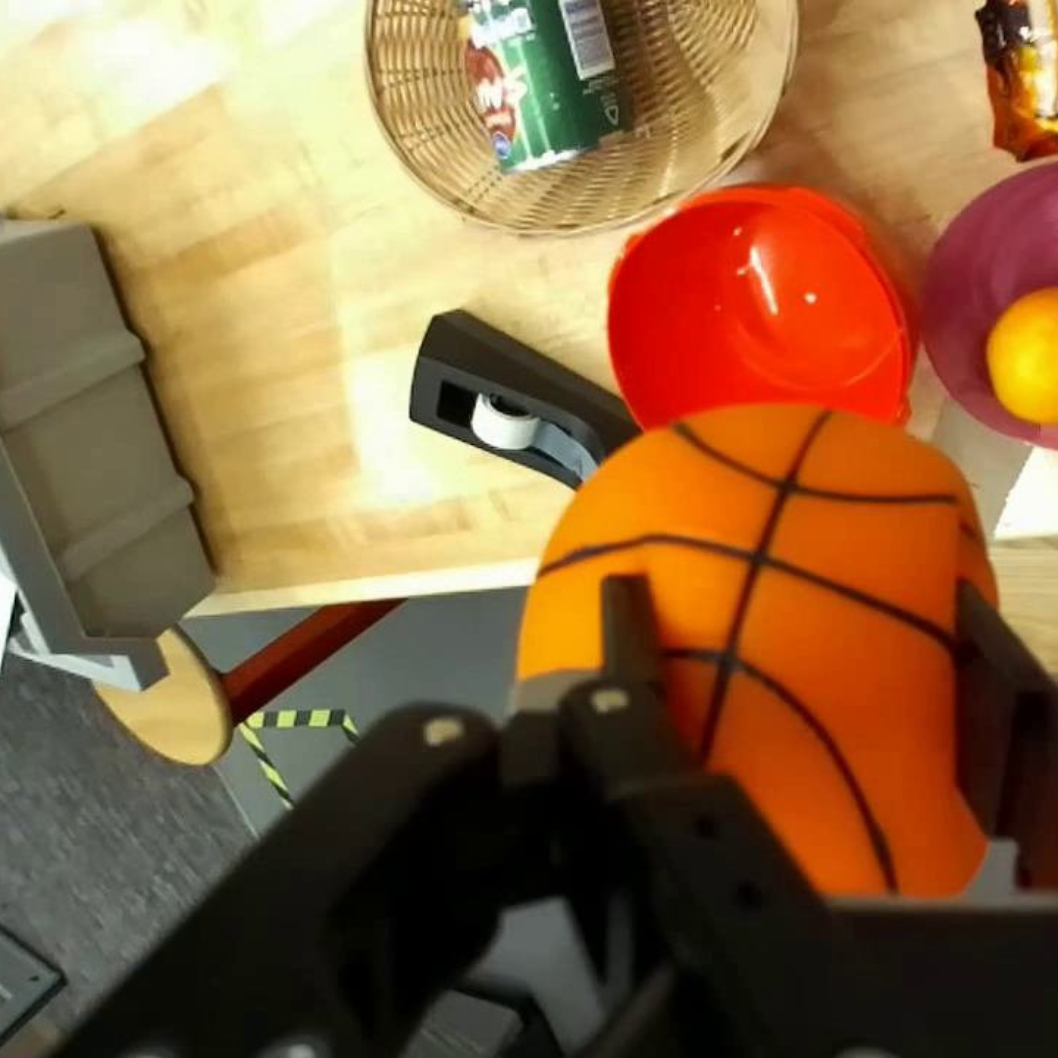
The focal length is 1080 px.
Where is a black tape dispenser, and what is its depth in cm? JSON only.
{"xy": [478, 368], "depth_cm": 59.5}
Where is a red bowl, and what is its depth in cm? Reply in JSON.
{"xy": [753, 307], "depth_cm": 53.4}
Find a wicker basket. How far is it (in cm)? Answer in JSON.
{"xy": [707, 105], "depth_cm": 49.4}
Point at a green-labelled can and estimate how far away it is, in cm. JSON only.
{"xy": [547, 87], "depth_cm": 46.4}
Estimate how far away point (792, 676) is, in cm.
14.4
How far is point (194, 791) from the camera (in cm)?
341.3
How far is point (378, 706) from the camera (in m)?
2.476
